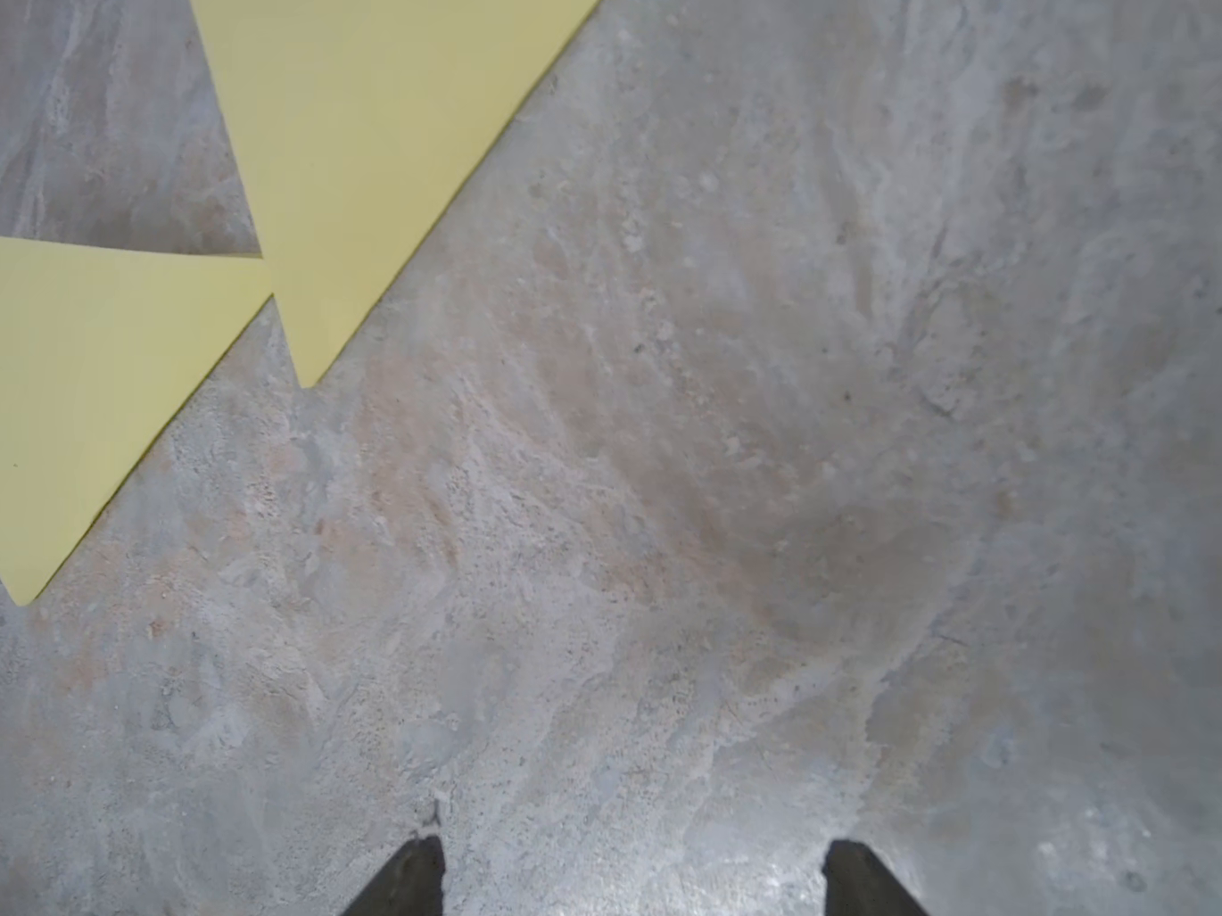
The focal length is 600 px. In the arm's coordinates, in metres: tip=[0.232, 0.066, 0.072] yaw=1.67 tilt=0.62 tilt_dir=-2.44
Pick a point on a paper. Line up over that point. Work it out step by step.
Paper: at (380, 61)
Where the gripper would land: (730, 743)
Gap right in the image ≈ -0.092 m
Gap up in the image ≈ 0.174 m
Image right, in the arm's axes = (cos(yaw), sin(yaw)) = (cos(1.67), sin(1.67)) = (-0.099, 0.995)
Image up, in the arm's axes = (-sin(yaw), cos(yaw)) = (-0.995, -0.099)
Move = gap right × image right + gap up × image up = -0.092 × (-0.099, 0.995) + 0.174 × (-0.995, -0.099) = (-0.164, -0.109) m
Goal = tip + move = (0.232, 0.066) + (-0.164, -0.109) = (0.068, -0.043) m
Length of the move = √((-0.164)² + (-0.109)²) = 0.197 m
Lined up before moving (within 0.02 m)? 0.197 ≥ 0.02, so no
